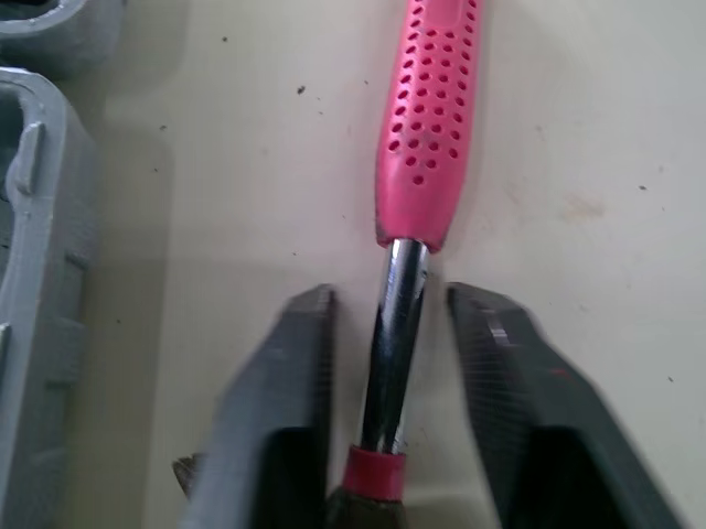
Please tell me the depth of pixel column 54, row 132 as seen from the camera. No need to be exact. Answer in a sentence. From where the picture was taken, pixel column 54, row 132 is about 85 mm away.
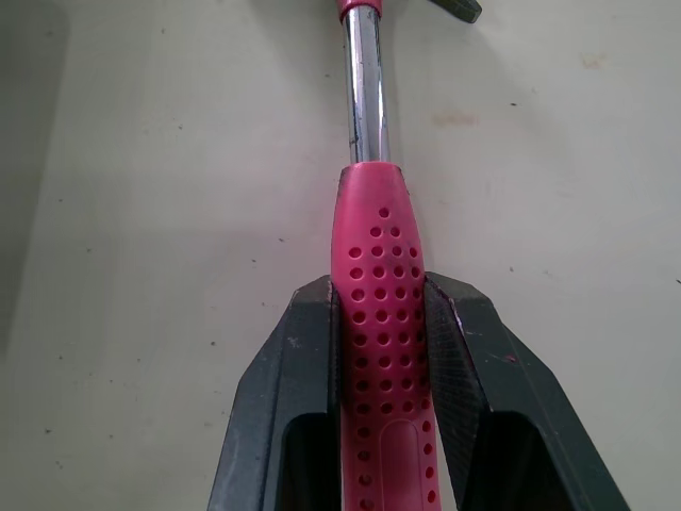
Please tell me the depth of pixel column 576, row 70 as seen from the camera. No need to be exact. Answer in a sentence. From where the picture was taken, pixel column 576, row 70 is about 123 mm away.
